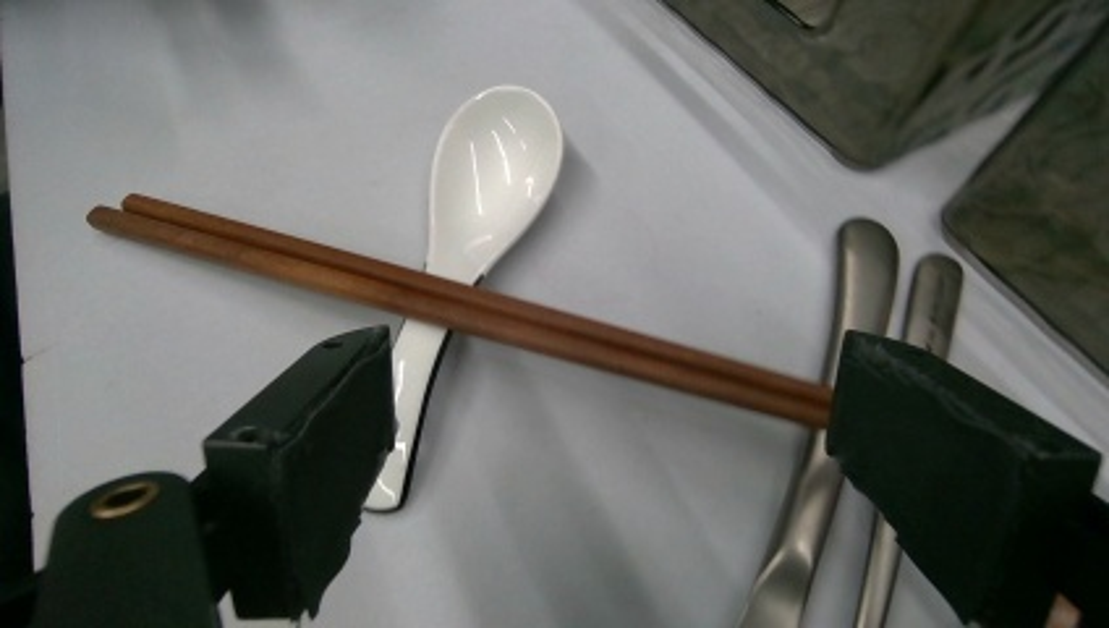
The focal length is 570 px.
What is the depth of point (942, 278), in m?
0.166
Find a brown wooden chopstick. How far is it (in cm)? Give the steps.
Position in the image: (479, 312)
Opposite edges: (455, 327), (466, 286)
Size in the image = sqrt((466 - 455)^2 + (327 - 286)^2) = 42 px
Actual size: about 1.1 cm
Depth = focal length * actual size / size in the image = 570 * 1.1 / 42 = 14.9 cm
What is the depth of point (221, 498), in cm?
6.2
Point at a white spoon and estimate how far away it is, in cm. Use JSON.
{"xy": [498, 150], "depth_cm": 18.4}
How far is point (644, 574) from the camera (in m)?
0.132
